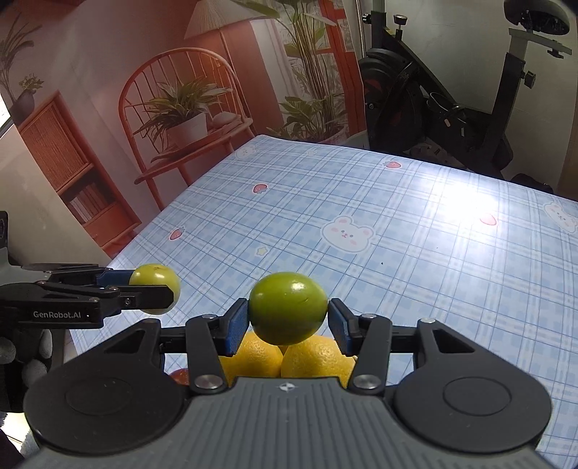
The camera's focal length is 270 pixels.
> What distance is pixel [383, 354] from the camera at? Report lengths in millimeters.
69 millimeters.
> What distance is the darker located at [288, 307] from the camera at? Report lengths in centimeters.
13.2 centimeters.
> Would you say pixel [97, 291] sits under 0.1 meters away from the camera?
No.
